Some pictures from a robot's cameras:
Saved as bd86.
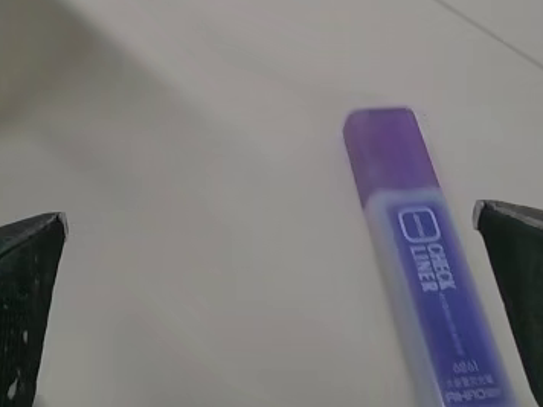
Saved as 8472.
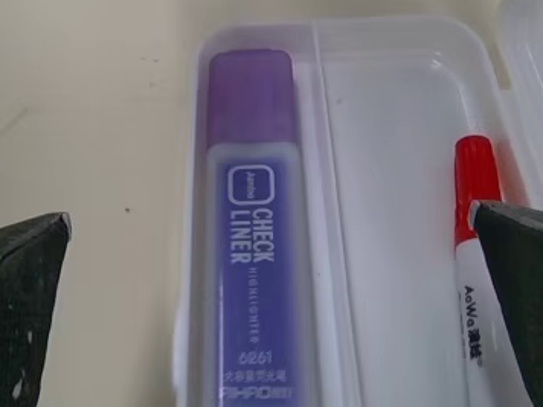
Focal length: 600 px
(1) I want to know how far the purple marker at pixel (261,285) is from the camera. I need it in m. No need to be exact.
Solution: 0.14 m.
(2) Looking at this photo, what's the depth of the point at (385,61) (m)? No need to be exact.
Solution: 0.19 m.
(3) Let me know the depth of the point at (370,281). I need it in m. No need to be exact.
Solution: 0.15 m.
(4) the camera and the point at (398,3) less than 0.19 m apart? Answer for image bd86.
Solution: Nope.
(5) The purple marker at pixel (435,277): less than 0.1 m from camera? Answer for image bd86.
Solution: Nope.
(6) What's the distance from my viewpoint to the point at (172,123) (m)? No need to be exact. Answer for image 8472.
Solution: 0.18 m.
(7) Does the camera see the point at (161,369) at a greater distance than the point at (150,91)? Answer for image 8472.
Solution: Nope.
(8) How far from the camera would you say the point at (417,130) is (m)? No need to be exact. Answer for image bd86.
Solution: 0.21 m.
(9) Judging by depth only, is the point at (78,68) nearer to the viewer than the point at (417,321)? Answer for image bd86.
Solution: Nope.
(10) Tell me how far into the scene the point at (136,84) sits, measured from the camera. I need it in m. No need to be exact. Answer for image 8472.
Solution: 0.18 m.
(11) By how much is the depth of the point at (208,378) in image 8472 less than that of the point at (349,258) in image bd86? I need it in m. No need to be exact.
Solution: 0.07 m.
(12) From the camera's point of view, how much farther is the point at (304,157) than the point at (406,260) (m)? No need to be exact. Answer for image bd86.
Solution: 0.03 m.
